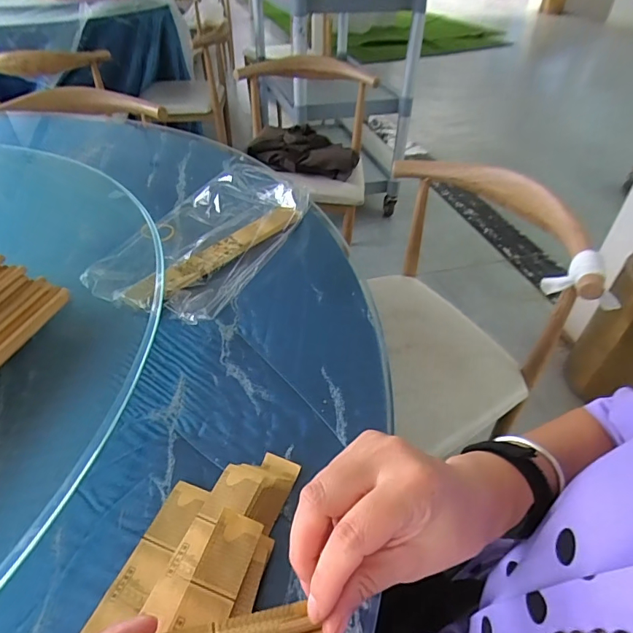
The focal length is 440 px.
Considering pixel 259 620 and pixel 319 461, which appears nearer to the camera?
pixel 259 620

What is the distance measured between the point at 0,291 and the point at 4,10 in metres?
2.364

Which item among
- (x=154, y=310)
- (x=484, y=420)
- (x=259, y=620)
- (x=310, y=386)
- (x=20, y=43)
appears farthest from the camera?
(x=20, y=43)

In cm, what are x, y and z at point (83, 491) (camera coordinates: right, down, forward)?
(-17.7, 13.3, 33.2)

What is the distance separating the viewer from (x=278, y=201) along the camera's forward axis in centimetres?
60.5

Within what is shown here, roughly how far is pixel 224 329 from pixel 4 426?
0.206 metres

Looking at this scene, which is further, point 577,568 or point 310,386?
point 310,386

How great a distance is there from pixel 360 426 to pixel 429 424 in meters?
0.400

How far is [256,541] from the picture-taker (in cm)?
28.9

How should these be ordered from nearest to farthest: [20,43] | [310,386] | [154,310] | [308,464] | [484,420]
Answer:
[308,464], [310,386], [154,310], [484,420], [20,43]

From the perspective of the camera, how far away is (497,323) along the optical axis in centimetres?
153.2

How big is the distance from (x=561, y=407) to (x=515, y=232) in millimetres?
990

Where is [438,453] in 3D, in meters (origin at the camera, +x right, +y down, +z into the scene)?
(0.199, 0.223, 0.712)

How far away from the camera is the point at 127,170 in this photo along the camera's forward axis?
73.1 cm

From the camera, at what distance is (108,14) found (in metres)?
1.900

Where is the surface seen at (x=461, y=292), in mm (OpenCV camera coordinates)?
(544, -92, 1642)

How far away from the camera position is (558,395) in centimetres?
123.5

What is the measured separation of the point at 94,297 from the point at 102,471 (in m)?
0.210

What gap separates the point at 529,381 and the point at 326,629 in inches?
28.70

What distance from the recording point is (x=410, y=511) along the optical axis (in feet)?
0.660

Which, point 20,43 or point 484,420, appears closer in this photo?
point 484,420

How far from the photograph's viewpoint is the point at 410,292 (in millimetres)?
1015

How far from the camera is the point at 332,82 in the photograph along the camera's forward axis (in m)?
1.669
